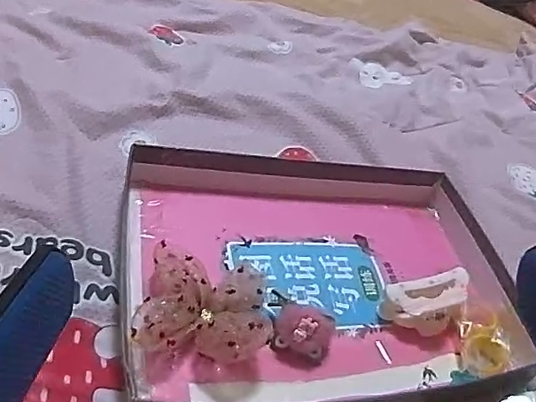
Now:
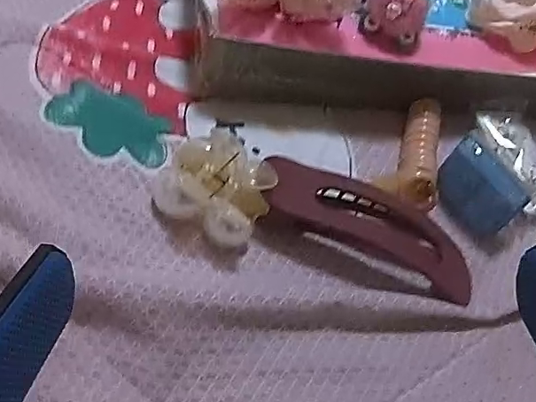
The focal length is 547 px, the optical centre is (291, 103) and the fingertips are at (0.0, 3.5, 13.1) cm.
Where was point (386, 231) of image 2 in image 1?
out of view
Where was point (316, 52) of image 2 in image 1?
[225, 401]
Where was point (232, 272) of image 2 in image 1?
out of view
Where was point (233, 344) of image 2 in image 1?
out of view
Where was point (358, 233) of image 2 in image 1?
out of view
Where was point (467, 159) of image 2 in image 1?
out of view
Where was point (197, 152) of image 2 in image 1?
out of view
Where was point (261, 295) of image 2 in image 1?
out of view
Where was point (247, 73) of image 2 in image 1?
out of view
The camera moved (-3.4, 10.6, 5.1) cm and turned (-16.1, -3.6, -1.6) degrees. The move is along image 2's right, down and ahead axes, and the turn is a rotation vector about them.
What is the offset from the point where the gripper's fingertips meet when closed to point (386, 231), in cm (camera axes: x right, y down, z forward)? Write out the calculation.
In image 1: out of view, so can't triangulate
Depth ≈ 21.6 cm
Right of the camera ≈ 3.9 cm
Down from the camera ≈ 5.2 cm
From the fingertips = (right, down, depth) - fingertips = (3.9, 5.2, 21.6) - (0.0, 3.5, 13.1) = (3.9, 1.7, 8.5) cm
Between the fingers? no
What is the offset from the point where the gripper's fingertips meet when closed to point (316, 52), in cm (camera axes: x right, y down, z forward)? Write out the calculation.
In image 1: (225, 401)
Lens distortion: too large to triangulate
Depth ≈ 24.5 cm
Right of the camera = (x - centre x) * depth / focal length = (316 - 291) * 24.5 / 547 = 1.1 cm
Down from the camera = (y - centre y) * depth / focal length = (52 - 103) * 24.5 / 547 = -2.3 cm
From the fingertips = (right, down, depth) - fingertips = (1.1, -2.3, 24.5) - (0.0, 3.5, 13.1) = (1.1, -5.8, 11.4) cm
Between the fingers? no
